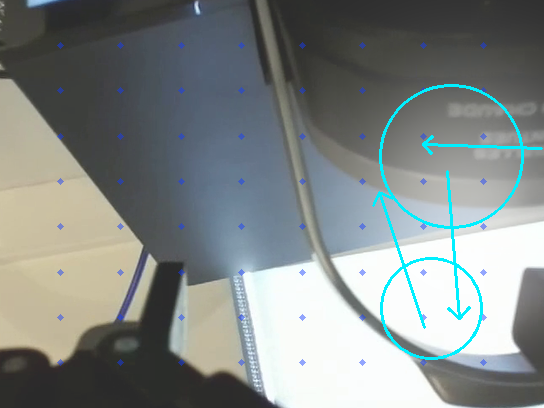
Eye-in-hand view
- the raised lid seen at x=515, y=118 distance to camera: 5.1 inches
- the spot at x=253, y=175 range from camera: 10.9 inches
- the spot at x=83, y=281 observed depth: 30.6 inches
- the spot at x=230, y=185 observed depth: 11.1 inches
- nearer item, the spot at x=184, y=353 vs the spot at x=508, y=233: The spot at x=184, y=353
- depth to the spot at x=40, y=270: 30.7 inches
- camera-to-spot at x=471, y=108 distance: 5.1 inches
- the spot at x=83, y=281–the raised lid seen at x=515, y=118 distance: 28.4 inches
